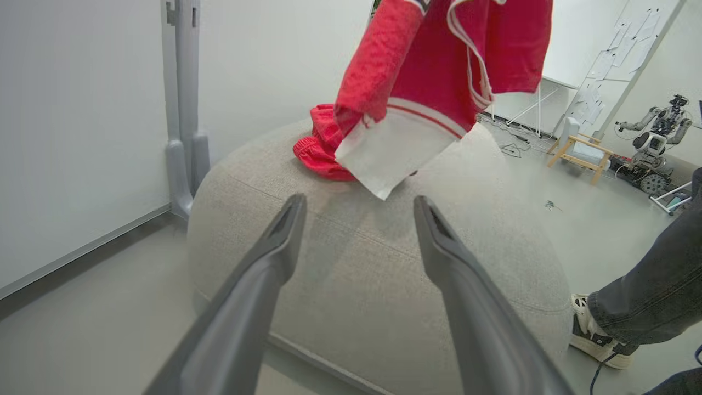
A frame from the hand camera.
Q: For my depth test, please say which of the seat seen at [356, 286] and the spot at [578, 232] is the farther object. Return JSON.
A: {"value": "spot at [578, 232]"}
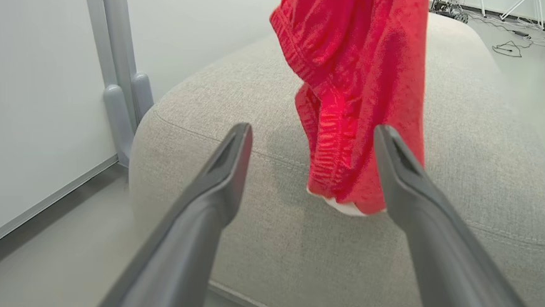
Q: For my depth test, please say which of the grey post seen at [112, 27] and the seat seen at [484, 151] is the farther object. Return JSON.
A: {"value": "grey post"}
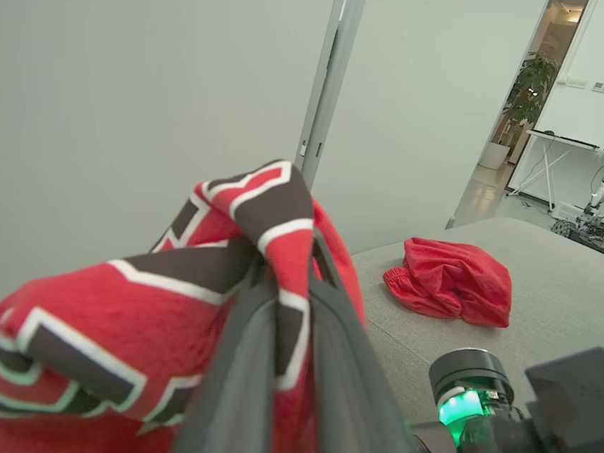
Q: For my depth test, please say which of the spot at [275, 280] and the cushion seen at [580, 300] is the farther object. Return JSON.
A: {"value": "cushion seen at [580, 300]"}
